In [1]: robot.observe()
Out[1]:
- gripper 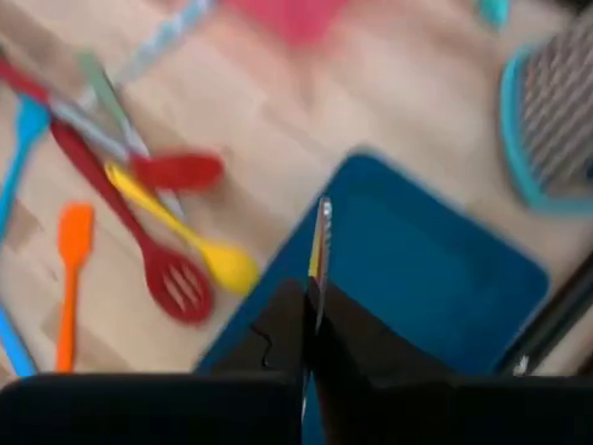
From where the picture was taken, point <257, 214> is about 399 mm away.
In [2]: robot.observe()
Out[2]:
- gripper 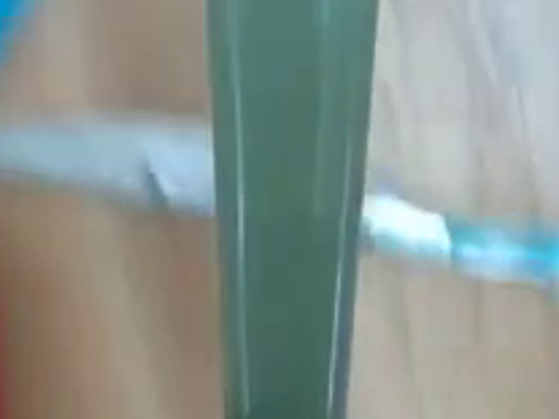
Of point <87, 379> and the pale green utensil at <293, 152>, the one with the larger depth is point <87, 379>.
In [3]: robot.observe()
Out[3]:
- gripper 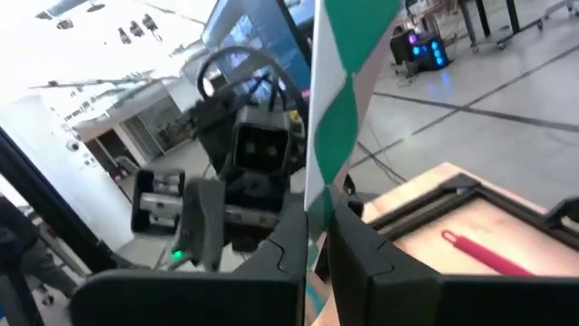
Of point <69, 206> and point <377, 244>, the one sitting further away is point <69, 206>.
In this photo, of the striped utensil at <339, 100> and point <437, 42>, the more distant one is point <437, 42>.
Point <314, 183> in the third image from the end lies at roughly 396 mm from the camera.
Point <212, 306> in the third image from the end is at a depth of 385 mm.
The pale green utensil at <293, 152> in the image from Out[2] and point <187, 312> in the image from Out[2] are 107 mm apart.
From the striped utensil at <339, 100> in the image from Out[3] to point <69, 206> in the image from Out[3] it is 628 mm.
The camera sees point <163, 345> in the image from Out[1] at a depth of 400 mm.
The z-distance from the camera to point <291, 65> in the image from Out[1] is 404 mm.
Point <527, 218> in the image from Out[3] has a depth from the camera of 493 mm.
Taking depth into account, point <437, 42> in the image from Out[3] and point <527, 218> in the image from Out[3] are 4544 mm apart.
